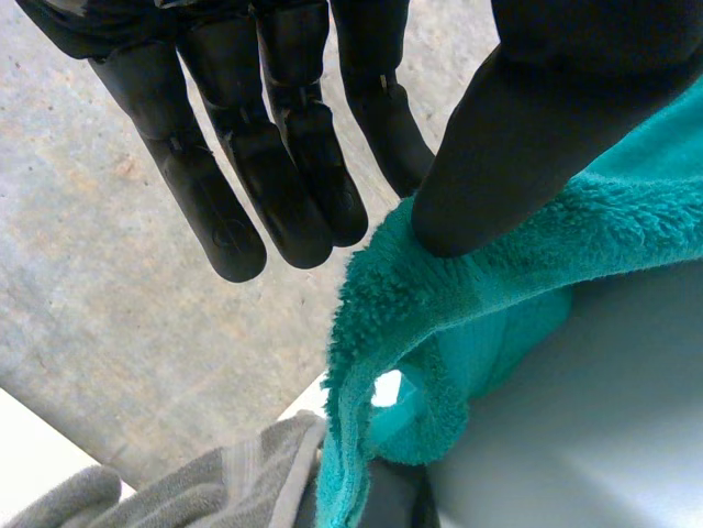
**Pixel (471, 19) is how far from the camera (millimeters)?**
683 mm.

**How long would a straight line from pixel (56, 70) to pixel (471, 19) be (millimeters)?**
607 mm.

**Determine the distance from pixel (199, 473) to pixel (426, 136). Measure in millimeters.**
554 mm.

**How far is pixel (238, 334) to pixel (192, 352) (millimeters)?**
70 mm.

